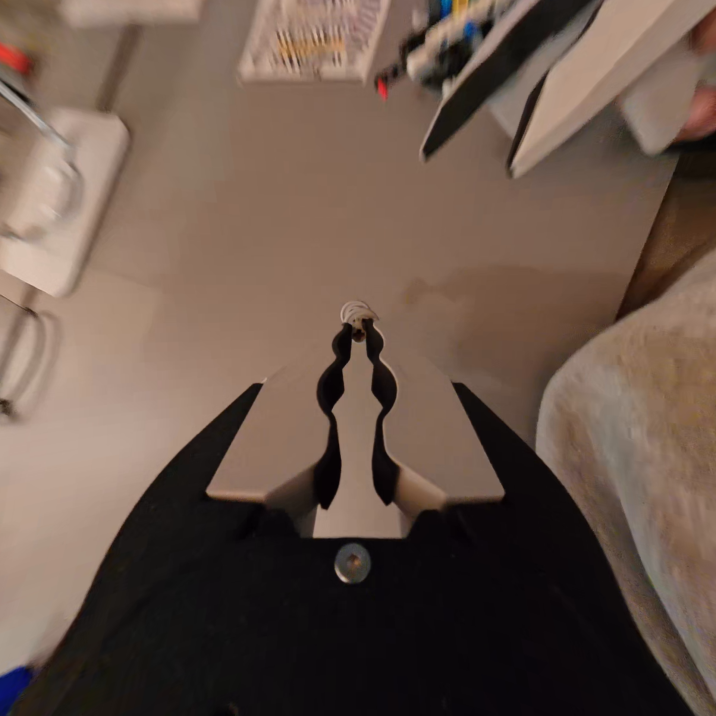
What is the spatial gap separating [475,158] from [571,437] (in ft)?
0.67

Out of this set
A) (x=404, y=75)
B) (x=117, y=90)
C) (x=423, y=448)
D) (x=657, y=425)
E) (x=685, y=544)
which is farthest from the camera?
(x=117, y=90)

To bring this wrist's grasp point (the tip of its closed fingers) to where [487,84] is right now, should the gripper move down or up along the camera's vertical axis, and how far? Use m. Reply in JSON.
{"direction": "up", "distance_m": 0.118}

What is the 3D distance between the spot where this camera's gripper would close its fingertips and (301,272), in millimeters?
132

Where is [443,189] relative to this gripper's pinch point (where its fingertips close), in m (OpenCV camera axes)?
(0.065, -0.113, 0.075)

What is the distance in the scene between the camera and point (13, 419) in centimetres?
36.3

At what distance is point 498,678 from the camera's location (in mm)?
39

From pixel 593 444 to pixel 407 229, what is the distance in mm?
186

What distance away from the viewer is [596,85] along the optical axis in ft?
0.30

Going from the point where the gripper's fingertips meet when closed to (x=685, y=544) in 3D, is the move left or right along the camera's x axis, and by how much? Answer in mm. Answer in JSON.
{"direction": "right", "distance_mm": 126}

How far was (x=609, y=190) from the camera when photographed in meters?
0.19

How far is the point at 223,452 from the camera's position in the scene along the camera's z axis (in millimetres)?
73

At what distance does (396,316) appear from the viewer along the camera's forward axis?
227mm

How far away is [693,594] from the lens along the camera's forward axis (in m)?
0.11

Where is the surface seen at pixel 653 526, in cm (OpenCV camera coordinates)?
(12.3, 7.0, 12.5)

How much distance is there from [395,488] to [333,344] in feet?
0.20

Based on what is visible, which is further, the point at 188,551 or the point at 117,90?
the point at 117,90

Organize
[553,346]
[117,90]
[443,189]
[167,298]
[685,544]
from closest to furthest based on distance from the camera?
[685,544]
[553,346]
[443,189]
[167,298]
[117,90]

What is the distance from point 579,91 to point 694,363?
5.08 inches

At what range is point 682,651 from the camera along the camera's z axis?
12.0 cm

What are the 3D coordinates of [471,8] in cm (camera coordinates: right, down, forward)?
(7.3, -22.5, 19.4)

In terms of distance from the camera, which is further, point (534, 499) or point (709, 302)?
point (709, 302)

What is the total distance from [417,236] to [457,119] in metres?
0.08

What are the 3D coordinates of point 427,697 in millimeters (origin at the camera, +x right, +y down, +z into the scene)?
(9, 43, 38)

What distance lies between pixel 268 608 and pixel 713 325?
8.33 inches

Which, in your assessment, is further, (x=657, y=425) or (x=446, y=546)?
(x=657, y=425)

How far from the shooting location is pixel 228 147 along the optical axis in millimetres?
304
